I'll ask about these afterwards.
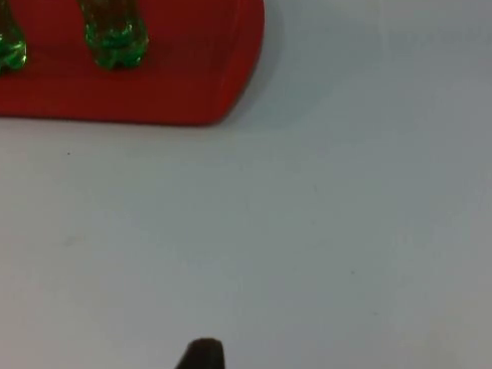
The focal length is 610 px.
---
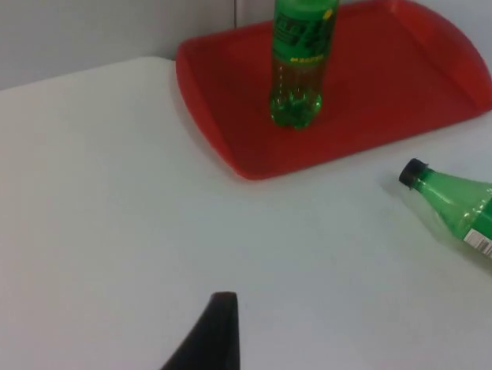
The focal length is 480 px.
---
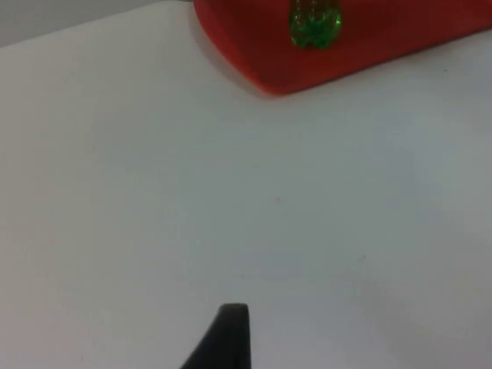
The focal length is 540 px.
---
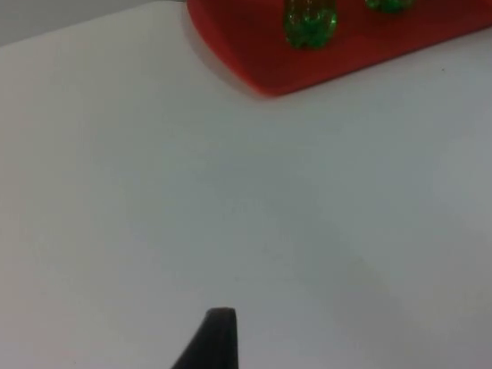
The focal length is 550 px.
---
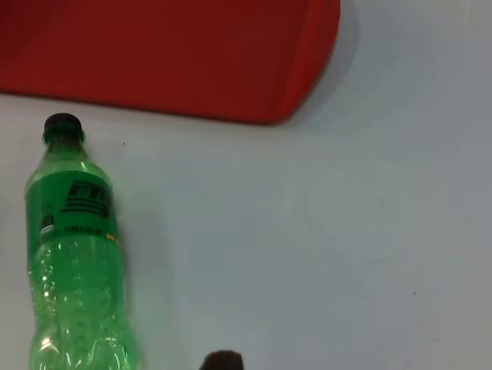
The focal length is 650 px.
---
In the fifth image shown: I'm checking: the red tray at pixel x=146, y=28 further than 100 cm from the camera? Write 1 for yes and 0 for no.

0

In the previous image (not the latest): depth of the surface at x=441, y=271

45.0 cm

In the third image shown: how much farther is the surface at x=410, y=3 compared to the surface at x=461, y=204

20.9 cm

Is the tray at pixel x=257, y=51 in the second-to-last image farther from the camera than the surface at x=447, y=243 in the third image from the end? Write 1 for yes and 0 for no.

1

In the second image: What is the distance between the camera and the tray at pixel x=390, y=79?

63.9 cm

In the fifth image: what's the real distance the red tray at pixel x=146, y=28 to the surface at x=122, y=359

38.7 cm

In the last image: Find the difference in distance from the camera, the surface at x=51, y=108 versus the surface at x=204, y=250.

11.6 cm

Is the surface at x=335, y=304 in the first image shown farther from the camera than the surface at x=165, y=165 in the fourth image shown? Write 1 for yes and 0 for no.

0

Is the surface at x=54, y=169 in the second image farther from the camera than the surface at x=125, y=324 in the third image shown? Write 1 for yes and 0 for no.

1

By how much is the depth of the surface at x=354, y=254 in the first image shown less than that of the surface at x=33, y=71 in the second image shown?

13.6 cm

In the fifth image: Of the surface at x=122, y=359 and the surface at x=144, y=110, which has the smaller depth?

the surface at x=122, y=359

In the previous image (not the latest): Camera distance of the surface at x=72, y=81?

64.8 cm

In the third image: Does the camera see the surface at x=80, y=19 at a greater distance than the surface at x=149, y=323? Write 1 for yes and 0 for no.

1

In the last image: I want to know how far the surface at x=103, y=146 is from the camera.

57.0 cm

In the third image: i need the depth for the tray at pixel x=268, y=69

62.5 cm

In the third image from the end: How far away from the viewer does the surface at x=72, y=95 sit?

63.2 cm

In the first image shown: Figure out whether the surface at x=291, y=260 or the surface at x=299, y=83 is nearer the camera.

the surface at x=291, y=260

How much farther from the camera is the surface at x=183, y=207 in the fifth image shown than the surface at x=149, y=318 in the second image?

8.1 cm

